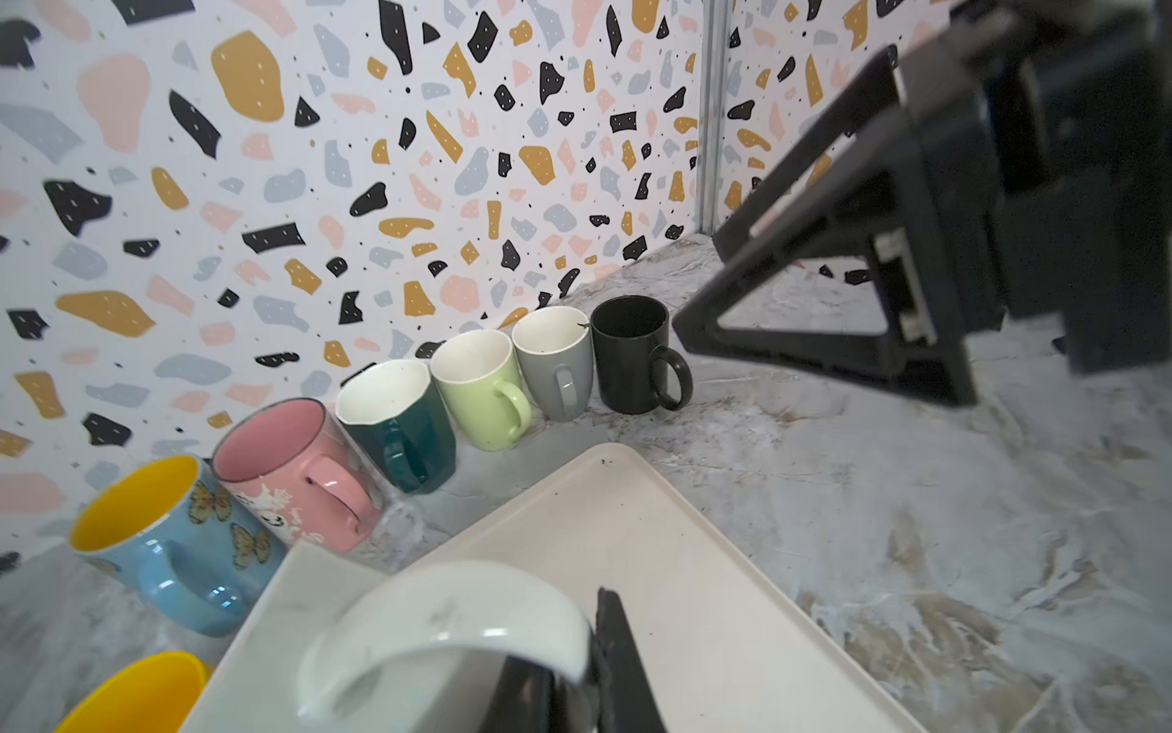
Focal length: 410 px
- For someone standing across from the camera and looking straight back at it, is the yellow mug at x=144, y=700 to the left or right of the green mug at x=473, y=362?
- Right
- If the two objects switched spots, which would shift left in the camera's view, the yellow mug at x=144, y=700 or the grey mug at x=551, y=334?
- The grey mug
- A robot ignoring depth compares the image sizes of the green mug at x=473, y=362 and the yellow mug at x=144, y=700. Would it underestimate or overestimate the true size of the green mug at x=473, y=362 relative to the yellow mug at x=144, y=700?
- Underestimate
